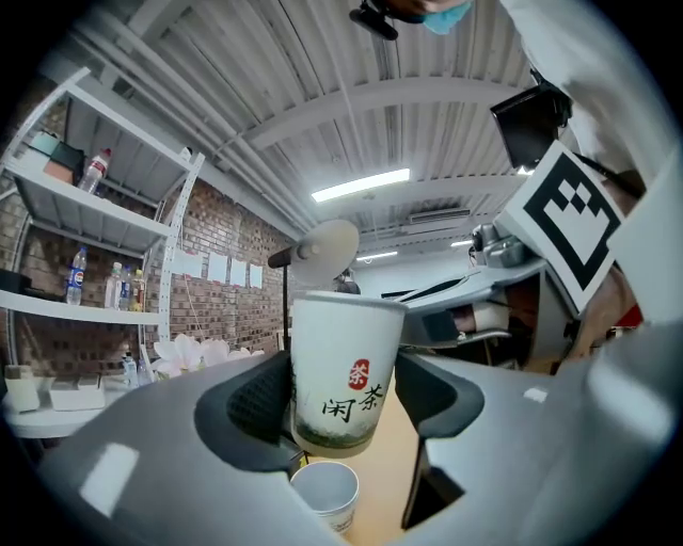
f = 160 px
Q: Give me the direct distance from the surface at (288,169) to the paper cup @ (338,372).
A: 2.551 meters.
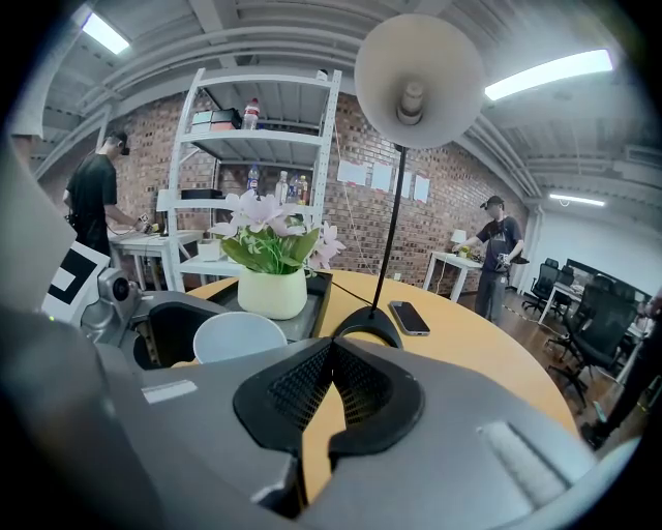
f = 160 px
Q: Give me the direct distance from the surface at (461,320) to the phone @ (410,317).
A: 0.206 meters.
